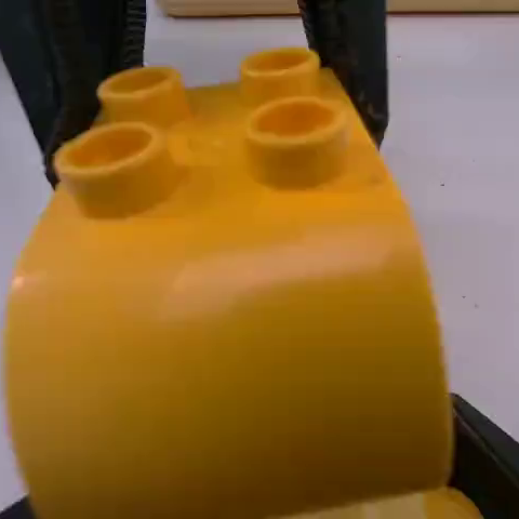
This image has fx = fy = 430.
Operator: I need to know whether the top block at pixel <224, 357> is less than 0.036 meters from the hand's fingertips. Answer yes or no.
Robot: No.
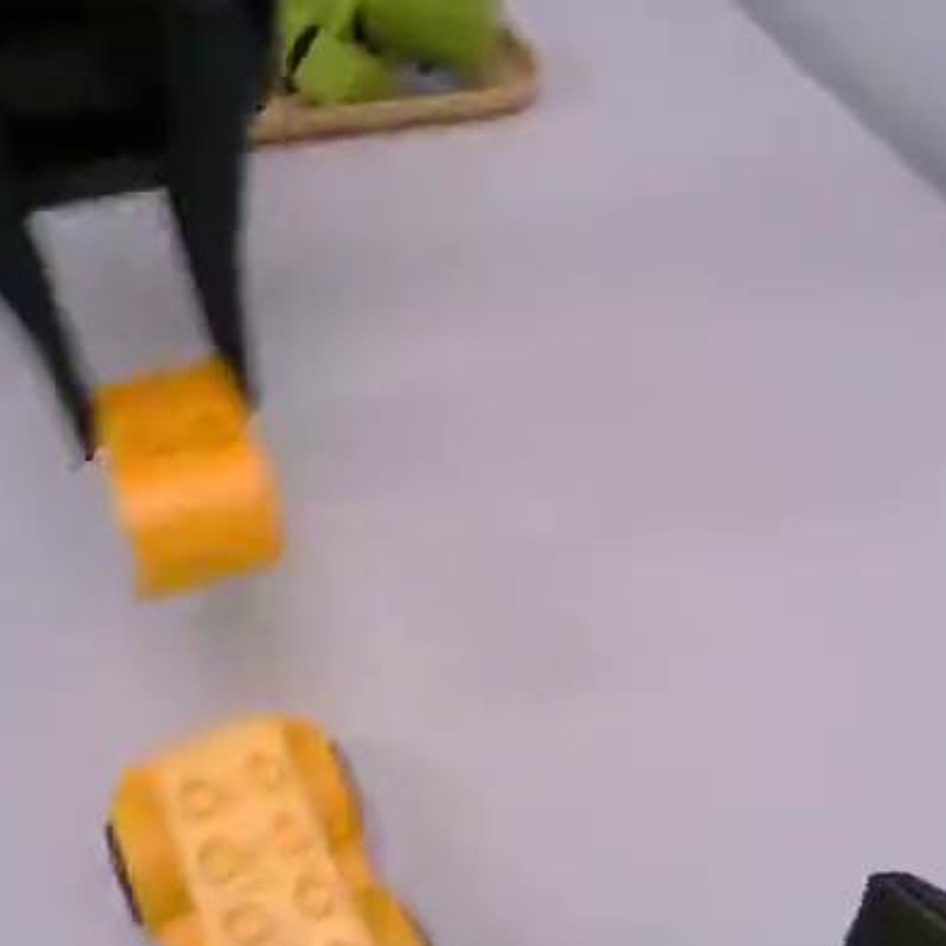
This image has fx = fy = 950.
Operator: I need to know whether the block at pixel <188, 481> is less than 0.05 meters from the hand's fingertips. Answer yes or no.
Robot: No.
